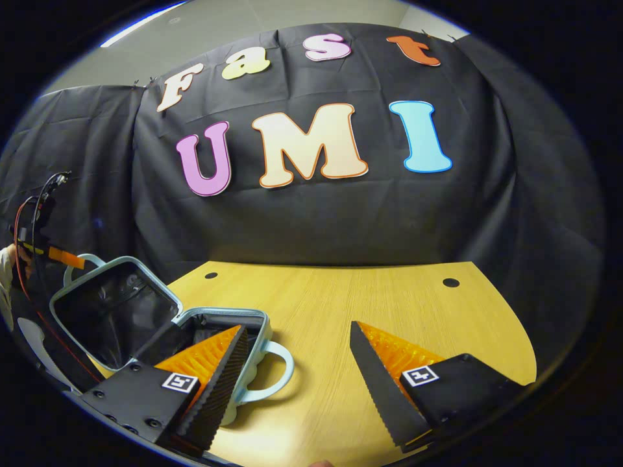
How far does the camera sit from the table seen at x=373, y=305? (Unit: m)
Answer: 0.498
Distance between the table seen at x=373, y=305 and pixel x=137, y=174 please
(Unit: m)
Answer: 1.203
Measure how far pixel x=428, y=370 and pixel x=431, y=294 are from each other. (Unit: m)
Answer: 0.531
